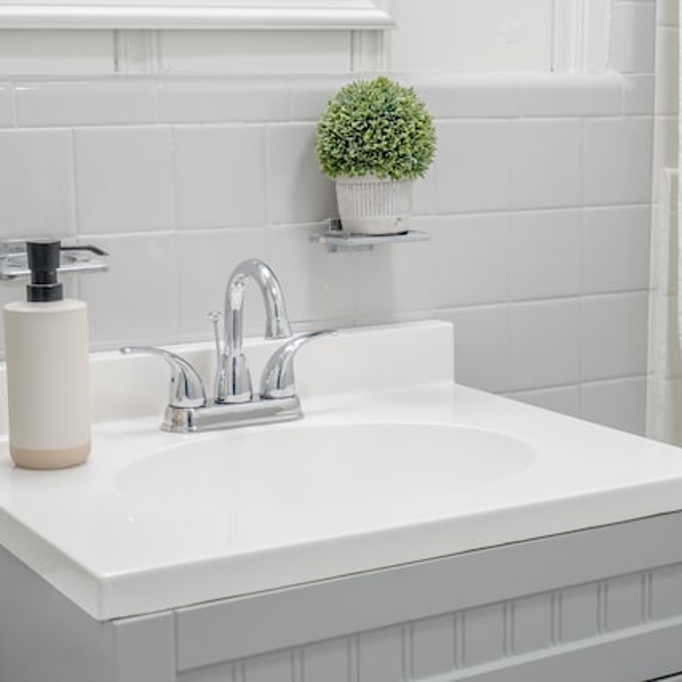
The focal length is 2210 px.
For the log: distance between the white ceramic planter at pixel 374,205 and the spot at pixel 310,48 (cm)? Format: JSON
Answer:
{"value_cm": 17.4}
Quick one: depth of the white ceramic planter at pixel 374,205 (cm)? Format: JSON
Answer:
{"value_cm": 214.0}
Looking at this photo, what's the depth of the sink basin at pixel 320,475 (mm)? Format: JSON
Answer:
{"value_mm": 2062}
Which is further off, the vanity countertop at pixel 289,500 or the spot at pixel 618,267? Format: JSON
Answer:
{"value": "spot at pixel 618,267"}
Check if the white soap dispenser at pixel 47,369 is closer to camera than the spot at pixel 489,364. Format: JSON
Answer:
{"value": true}
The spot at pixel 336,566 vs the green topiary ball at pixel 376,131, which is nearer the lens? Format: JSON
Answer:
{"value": "spot at pixel 336,566"}
